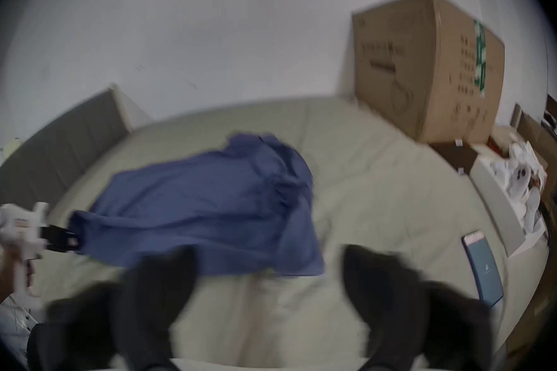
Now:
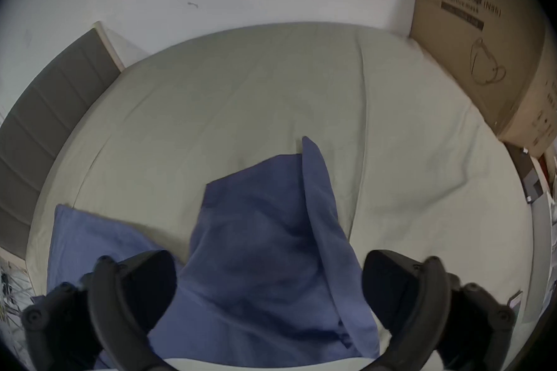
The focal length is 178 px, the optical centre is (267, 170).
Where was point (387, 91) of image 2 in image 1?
[318, 138]
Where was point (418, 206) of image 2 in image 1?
[330, 187]
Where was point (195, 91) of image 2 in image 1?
[203, 149]
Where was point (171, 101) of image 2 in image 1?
[187, 155]
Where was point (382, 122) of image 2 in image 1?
[311, 154]
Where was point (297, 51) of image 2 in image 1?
[266, 123]
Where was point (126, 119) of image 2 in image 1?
[151, 165]
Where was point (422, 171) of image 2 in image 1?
[335, 172]
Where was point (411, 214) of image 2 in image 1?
[326, 190]
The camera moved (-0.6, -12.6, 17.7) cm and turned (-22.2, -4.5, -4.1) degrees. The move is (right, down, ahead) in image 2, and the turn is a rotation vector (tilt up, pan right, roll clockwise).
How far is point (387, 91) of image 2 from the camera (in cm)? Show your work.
Match in image 1: (318, 138)
Lens distortion: too large to triangulate
Estimated depth: about 24.7 cm
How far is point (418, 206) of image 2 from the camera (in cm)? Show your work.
Match in image 1: (330, 187)
Lens distortion: too large to triangulate
Estimated depth: about 14.6 cm
